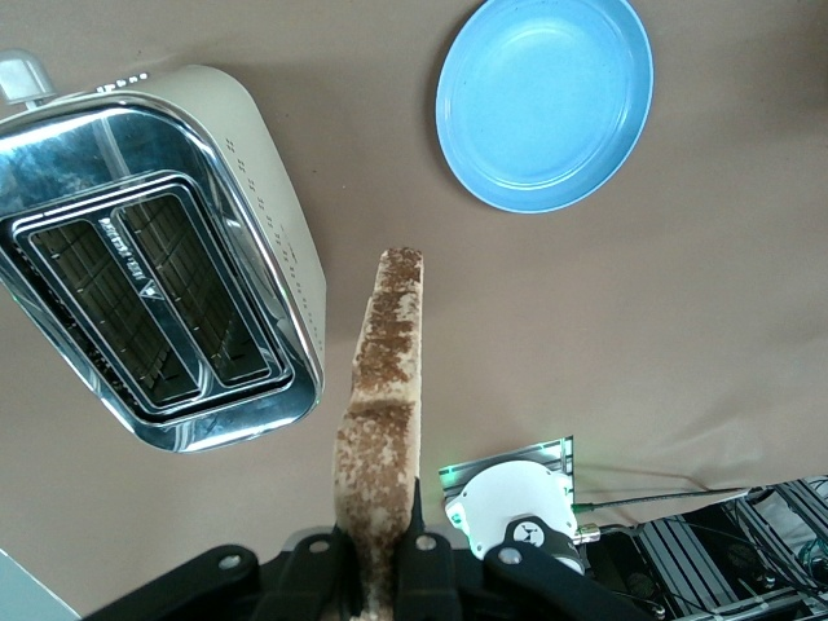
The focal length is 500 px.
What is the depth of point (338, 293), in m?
0.531
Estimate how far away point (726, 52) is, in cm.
46.3
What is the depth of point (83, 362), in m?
0.324
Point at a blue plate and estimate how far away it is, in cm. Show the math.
Position in the image: (545, 91)
Opposite edges: (437, 106), (648, 106)
Span in pixels = 648 - 437 = 211 px
Real span ≈ 19.6 cm
Distance = focal length · real span / span in pixels = 500 · 19.6 / 211 = 46.4 cm
